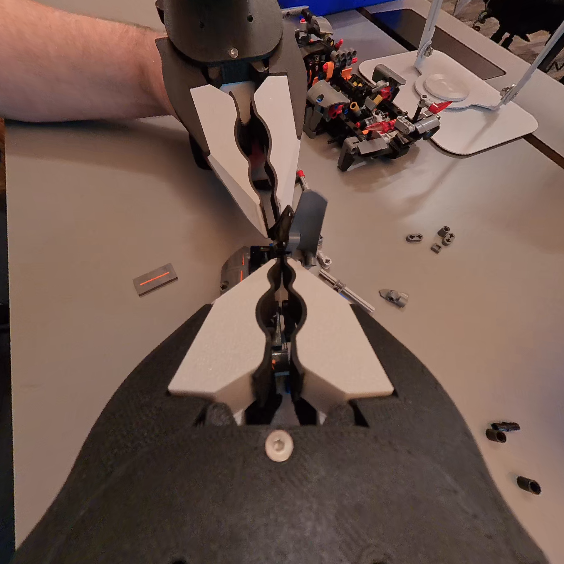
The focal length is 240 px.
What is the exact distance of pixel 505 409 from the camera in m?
0.171

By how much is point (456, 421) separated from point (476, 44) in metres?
0.653

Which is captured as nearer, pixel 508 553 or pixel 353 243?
pixel 508 553

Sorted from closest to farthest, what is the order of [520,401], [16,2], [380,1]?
[520,401]
[16,2]
[380,1]

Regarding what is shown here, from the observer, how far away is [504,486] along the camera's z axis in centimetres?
15.2

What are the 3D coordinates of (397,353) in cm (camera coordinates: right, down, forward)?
(3.7, 2.3, 7.5)

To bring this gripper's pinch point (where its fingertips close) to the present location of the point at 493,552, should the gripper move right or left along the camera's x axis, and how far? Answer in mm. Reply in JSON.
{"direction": "right", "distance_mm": 33}

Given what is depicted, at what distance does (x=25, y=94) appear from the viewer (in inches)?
9.19

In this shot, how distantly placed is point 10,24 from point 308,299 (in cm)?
35.5

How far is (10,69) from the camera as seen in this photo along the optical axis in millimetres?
218

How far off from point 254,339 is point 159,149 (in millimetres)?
282

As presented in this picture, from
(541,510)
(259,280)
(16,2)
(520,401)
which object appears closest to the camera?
(259,280)

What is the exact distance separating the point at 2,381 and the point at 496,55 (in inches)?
31.93

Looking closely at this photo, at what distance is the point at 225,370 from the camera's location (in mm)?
69

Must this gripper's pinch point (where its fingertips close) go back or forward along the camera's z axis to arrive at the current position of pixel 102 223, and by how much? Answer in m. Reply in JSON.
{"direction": "forward", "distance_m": 0.067}

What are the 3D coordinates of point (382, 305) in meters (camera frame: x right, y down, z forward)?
(0.085, 0.020, 0.201)

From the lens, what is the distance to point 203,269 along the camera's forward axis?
0.677 feet

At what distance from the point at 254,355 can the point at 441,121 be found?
39.8 cm

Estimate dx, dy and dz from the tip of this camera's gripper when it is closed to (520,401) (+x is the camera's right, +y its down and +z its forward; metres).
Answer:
(0.174, 0.103, 0.021)

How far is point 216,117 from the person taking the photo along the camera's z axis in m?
0.152

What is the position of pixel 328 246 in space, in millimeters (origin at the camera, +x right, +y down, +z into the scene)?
(44, -33, 223)

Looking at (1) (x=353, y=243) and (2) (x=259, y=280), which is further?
(1) (x=353, y=243)

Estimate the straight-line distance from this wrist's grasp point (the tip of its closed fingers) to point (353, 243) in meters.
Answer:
0.103

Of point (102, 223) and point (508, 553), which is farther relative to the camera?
point (102, 223)

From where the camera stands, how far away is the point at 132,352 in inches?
6.87

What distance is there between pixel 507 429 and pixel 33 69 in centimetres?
49.0

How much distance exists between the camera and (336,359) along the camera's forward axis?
72 millimetres
